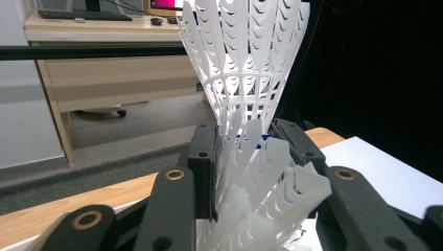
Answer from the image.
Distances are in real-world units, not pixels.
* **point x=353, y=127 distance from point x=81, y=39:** 147.0 centimetres
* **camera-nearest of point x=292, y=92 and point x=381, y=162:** point x=381, y=162
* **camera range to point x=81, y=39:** 99.5 centimetres
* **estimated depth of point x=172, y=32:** 123.2 centimetres
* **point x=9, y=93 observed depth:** 97.2 centimetres
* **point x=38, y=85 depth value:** 101.3 centimetres
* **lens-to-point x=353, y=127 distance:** 130.4 centimetres
